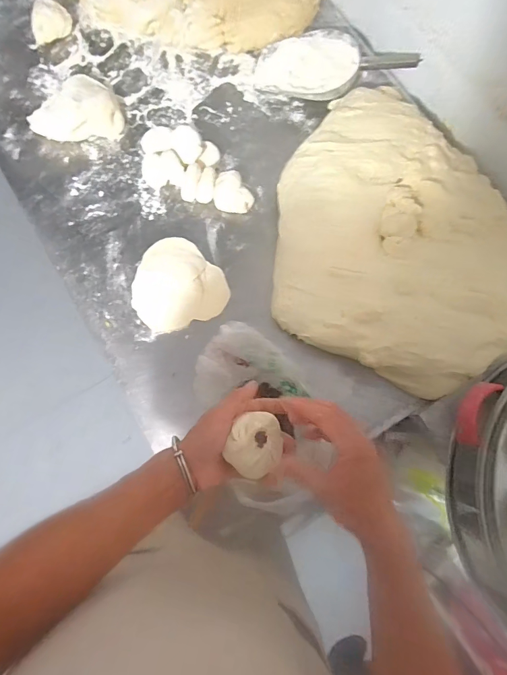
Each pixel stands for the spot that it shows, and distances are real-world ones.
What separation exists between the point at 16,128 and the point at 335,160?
0.634 m

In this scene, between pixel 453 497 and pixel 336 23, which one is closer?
pixel 453 497

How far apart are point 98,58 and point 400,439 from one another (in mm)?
1061

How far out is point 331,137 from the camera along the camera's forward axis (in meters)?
0.662

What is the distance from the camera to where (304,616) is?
17.35 inches

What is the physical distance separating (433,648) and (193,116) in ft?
2.883

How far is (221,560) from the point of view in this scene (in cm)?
48.5

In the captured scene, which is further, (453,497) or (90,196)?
(90,196)

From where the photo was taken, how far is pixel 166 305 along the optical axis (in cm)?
66.4

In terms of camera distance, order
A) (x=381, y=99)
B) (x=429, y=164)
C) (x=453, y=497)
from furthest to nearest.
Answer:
1. (x=381, y=99)
2. (x=429, y=164)
3. (x=453, y=497)

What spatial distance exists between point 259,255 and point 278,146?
24.2cm

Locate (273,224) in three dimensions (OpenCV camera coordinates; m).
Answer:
(0.037, -0.211, 0.703)

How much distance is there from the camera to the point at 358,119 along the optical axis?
664 mm

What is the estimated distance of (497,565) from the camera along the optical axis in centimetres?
48.4

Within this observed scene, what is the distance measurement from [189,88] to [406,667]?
95.6 cm

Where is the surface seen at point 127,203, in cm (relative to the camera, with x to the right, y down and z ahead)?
(-24.2, -25.7, 72.2)

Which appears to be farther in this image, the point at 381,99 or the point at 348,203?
the point at 381,99

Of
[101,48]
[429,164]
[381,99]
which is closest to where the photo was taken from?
[429,164]

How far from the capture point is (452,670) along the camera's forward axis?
1.006 feet

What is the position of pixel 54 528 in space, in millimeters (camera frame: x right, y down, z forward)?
(-169, 163, 320)

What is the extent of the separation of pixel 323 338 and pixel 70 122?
641 millimetres

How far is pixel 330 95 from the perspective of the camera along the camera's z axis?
2.404 feet

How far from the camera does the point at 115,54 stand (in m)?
0.806
